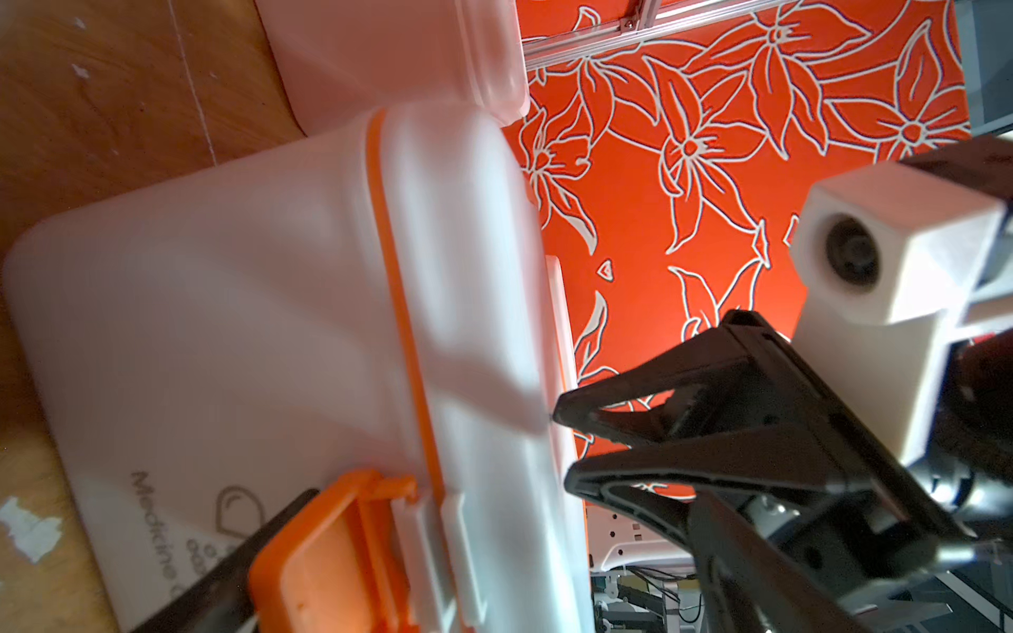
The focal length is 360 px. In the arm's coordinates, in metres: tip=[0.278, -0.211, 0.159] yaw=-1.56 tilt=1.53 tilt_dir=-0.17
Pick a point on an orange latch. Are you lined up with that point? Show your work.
Orange latch: pixel (328, 548)
Spot straight below the gripper: (182, 549)
Offset right in the image ≈ -0.023 m, after correcting for the viewing angle (in raw pixels, the point is right of the landing spot)
Offset up in the image ≈ -0.015 m
Image right, in the arm's axes = (cos(yaw), sin(yaw)) = (cos(-1.56), sin(-1.56)) = (0.011, -1.000)
Image up, in the arm's axes = (-sin(yaw), cos(yaw)) = (1.000, 0.011)
Move = offset right × image right + offset up × image up = -0.023 × (0.011, -1.000) + (-0.015) × (1.000, 0.011) = (-0.015, 0.023) m
Goal = tip + move = (0.278, -0.211) + (-0.015, 0.023) = (0.263, -0.188) m
Distance to move = √((-0.015)² + 0.023²) = 0.027 m
Lined up (within 0.02 m)? 0.027 ≥ 0.02, so no
